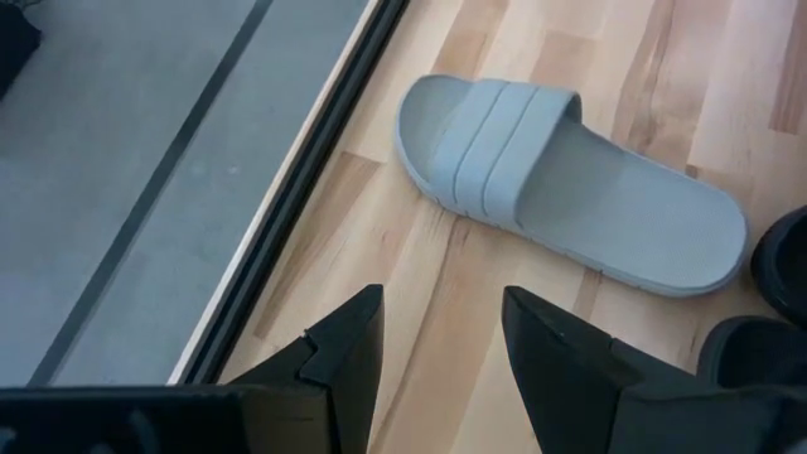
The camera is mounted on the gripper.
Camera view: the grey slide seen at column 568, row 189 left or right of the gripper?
Right.
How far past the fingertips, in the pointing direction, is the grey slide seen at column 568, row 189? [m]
0.183 m.
